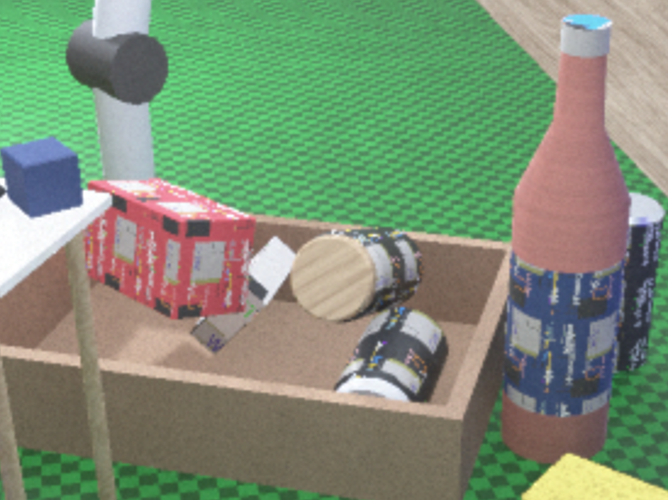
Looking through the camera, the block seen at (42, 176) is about 73 centimetres away.
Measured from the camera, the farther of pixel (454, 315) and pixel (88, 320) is pixel (454, 315).
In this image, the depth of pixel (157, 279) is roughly 96 centimetres.
